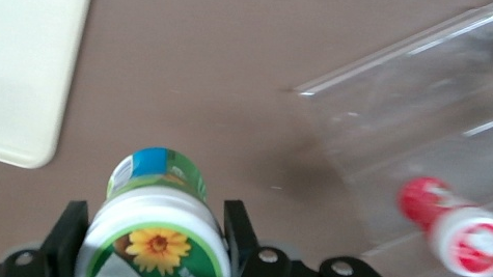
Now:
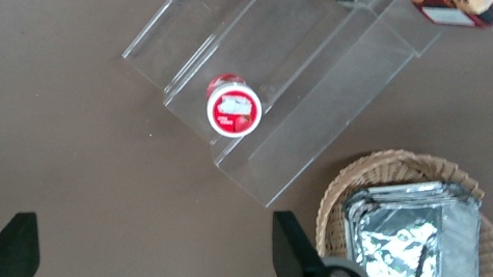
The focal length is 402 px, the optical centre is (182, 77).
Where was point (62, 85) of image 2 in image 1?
[210, 93]
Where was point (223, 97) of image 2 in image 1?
[480, 226]
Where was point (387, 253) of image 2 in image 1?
out of view
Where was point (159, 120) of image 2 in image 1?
[295, 176]
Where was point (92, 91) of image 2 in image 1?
[240, 115]
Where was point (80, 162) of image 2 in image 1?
hidden
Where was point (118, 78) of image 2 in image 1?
[276, 113]
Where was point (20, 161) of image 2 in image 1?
[118, 153]
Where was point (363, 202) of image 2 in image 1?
out of view
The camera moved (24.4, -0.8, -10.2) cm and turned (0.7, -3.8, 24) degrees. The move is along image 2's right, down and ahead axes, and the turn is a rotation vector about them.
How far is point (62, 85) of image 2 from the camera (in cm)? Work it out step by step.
Match in image 1: (210, 93)
Lens distortion: small
Without the rotation = (210, 93) rotated by (-0.7, 3.8, -24) degrees = (241, 80)
Disparity in x = 241 − 62 = 179 px
Pixels from centre = 241 − 182 = 59 px
Depth = (focal length × move right − pixels from centre × move ahead) ÷ disparity = (402 × 24.4 − 59 × (-10.2)) ÷ 179 = (9808.8 − (-601.8)) ÷ 179 = 10410.6 ÷ 179 = 58.2 cm
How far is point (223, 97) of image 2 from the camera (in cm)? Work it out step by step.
Match in image 1: (480, 226)
Lens distortion: small
Without the rotation = (480, 226) rotated by (-0.7, 3.8, -24) degrees = (563, 92)
Disparity in x = 563 − 223 = 340 px
Pixels from centre = 563 − 182 = 381 px
Depth = (focal length × move right − pixels from centre × move ahead) ÷ disparity = (402 × 24.4 − 381 × (-10.2)) ÷ 340 = (9808.8 − (-3886.2)) ÷ 340 = 13695 ÷ 340 = 40.3 cm
